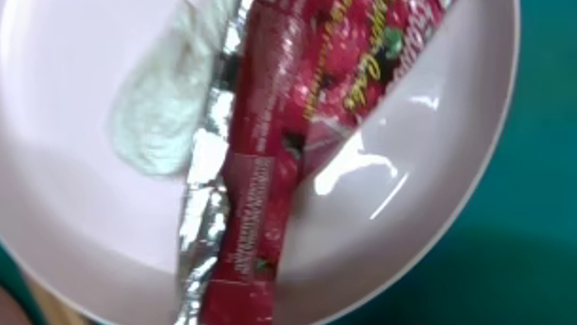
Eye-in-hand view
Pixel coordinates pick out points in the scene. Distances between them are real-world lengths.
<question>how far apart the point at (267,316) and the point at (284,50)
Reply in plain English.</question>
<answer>Straight-line distance, the point at (267,316) to the point at (284,50): 7.3 centimeters.</answer>
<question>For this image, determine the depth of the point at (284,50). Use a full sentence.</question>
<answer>The point at (284,50) lies at roughly 17.5 centimeters from the camera.</answer>
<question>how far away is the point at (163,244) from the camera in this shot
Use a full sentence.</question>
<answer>Along the camera's viewing axis, the point at (163,244) is 20.5 centimeters out.</answer>
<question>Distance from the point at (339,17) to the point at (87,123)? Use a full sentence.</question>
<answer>The distance of the point at (87,123) from the point at (339,17) is about 9.6 centimeters.</answer>
